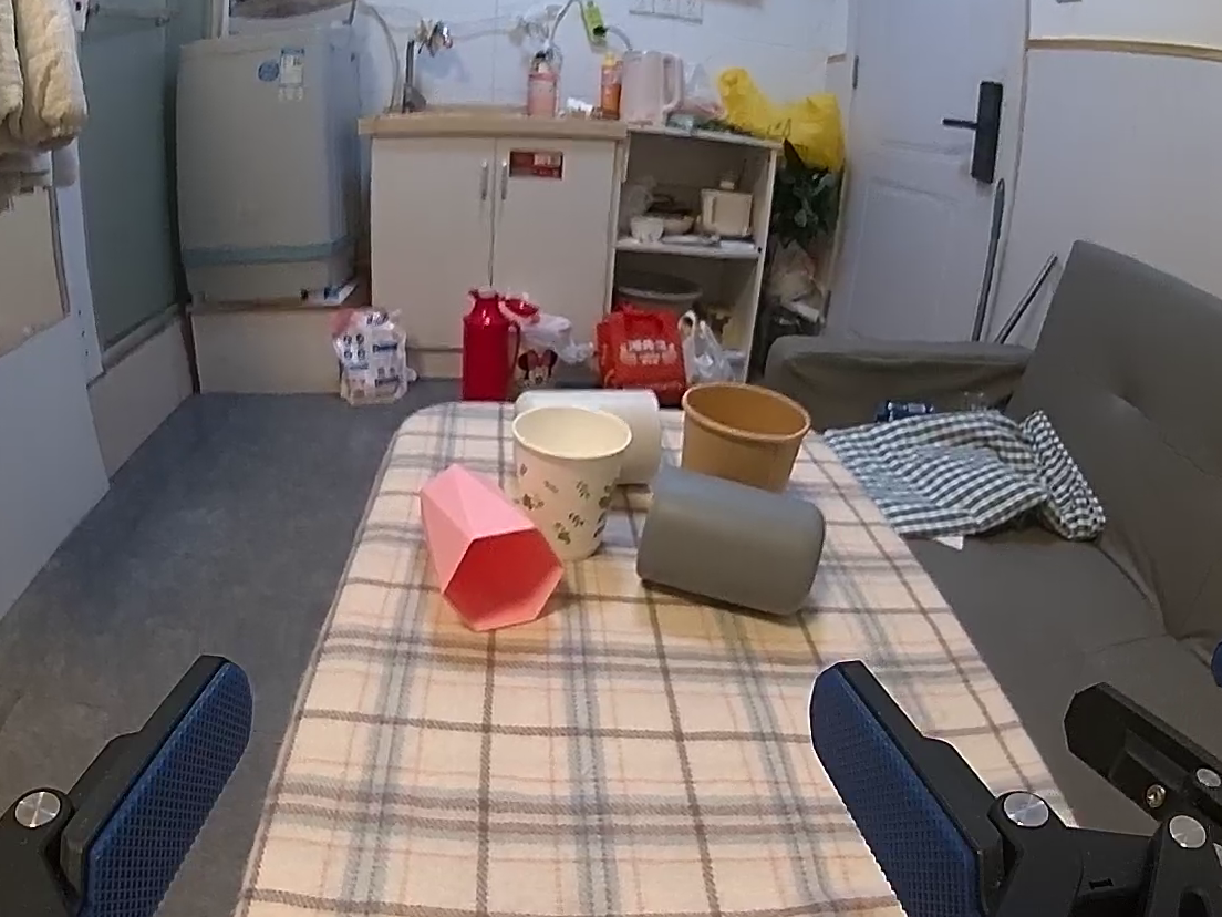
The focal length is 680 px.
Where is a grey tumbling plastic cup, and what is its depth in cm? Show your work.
Location: (717, 539)
Edge pixels: (717, 600), (745, 486)
Size in the image = sqrt((745 - 717)**2 + (600 - 486)**2) = 117 px
Physical size ~ 6.9 cm
Distance = focal length * physical size / size in the image = 680 * 6.9 / 117 = 40.1 cm
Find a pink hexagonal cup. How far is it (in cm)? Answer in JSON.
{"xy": [496, 569], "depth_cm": 36.2}
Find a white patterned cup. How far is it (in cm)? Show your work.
Location: (551, 488)
Edge pixels: (516, 465), (612, 495)
Size in the image = sqrt((612 - 516)**2 + (495 - 465)**2) = 101 px
Physical size ~ 6.2 cm
Distance = focal length * physical size / size in the image = 680 * 6.2 / 101 = 41.7 cm
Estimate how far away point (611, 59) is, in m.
1.892
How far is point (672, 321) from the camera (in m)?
1.941
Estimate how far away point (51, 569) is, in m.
1.140
